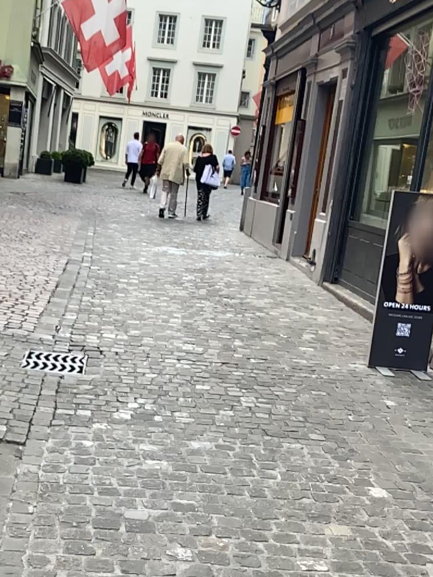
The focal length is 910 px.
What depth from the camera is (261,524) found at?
3.41m

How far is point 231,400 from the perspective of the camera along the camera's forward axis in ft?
16.2

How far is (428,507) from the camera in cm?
380

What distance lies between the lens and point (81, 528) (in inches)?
125

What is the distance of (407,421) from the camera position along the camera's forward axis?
4909mm

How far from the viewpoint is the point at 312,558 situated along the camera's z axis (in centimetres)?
318

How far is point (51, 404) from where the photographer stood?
14.8 ft
